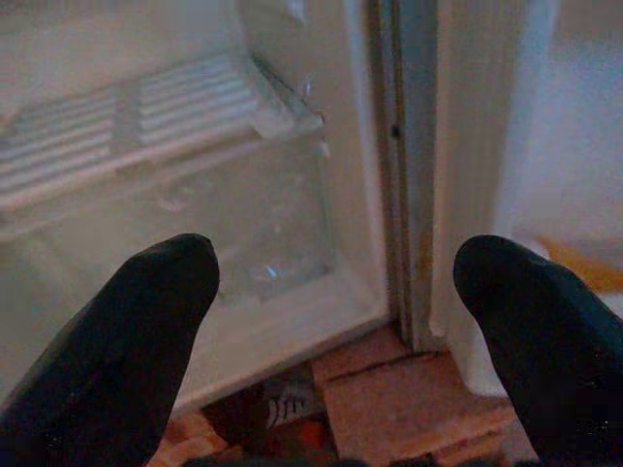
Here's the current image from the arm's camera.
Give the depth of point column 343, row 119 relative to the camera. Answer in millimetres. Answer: 320 mm
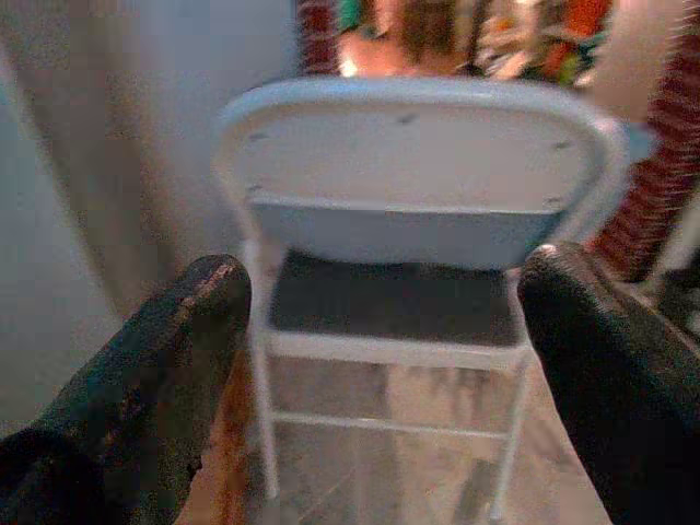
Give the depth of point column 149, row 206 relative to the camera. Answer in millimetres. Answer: 856 mm
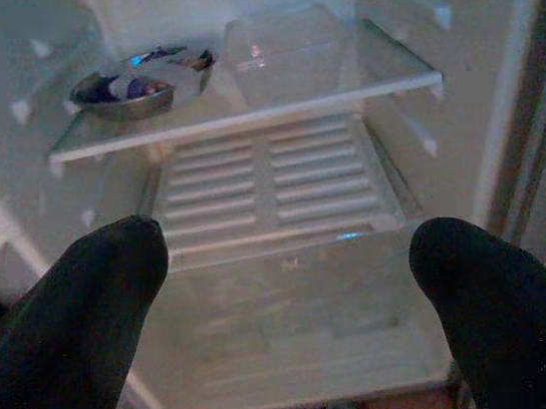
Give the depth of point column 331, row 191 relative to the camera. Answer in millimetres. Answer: 489 mm
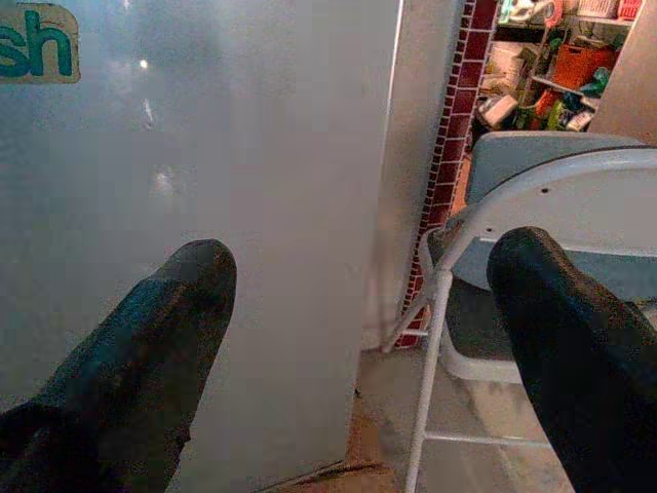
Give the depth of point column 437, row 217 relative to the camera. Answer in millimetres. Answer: 949 mm
